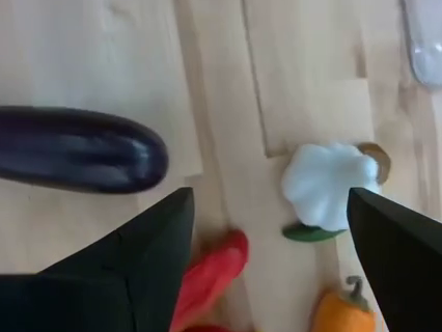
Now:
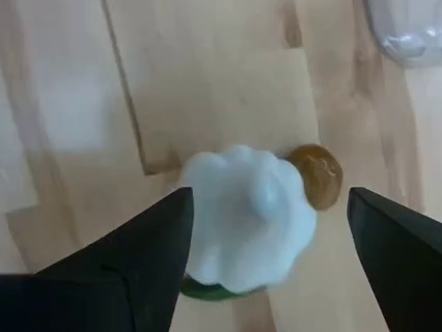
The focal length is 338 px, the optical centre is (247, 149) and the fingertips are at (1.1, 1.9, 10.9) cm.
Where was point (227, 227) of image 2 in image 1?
[333, 189]
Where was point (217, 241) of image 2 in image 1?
[326, 197]
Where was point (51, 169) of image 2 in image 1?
[211, 153]
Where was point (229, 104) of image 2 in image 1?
[320, 114]
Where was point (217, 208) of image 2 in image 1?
[328, 177]
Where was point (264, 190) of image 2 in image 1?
[366, 168]
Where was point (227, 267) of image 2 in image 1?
[331, 213]
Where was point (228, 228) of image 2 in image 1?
[334, 190]
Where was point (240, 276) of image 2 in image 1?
[336, 220]
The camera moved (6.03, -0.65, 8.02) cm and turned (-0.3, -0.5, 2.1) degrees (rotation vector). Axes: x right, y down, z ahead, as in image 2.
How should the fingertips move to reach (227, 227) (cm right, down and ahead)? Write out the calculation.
Match in image 1: (333, 189)
Lens distortion: small
Without the rotation = (333, 189) rotated by (0.3, 0.5, -2.1) degrees = (337, 184)
Disparity in x = 337 - 227 = 110 px
Pixels from centre = 337 - 247 = 90 px
Depth = (focal length × move right - pixels from centre × move ahead) / disparity = (338 × 6.03 - 90 × 8.02) / 110 = (2038.14 - 721.8) / 110 = 1316.34 / 110 = 12.0 cm
Right of the camera = (x - centre x) × depth / focal length = (227 - 247) × 12.0 / 338 = -0.7 cm
Down from the camera = (y - centre y) × depth / focal length = (227 - 149) × 12.0 / 338 = 2.8 cm
Offset = (right, down, depth) - fingertips = (-0.7, 2.8, 12.0) - (1.1, 1.9, 10.9) = (-1.8, 0.9, 1.1) cm
If I closed now, would that point be between the fingertips? maybe
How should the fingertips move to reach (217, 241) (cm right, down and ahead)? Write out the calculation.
Match in image 1: (326, 197)
Lens distortion: small
Without the rotation = (326, 197) rotated by (0.3, 0.5, -2.1) degrees = (331, 192)
Disparity in x = 331 - 217 = 114 px
Pixels from centre = 331 - 247 = 84 px
Depth = (focal length × move right - pixels from centre × move ahead) / disparity = (338 × 6.03 - 84 × 8.02) / 114 = (2038.14 - 673.68) / 114 = 1364.46 / 114 = 12.0 cm
Right of the camera = (x - centre x) × depth / focal length = (217 - 247) × 12.0 / 338 = -1.1 cm
Down from the camera = (y - centre y) × depth / focal length = (241 - 149) × 12.0 / 338 = 3.3 cm
Offset = (right, down, depth) - fingertips = (-1.1, 3.3, 12.0) - (1.1, 1.9, 10.9) = (-2.2, 1.4, 1.1) cm
If I closed now, would that point be between the fingertips? maybe
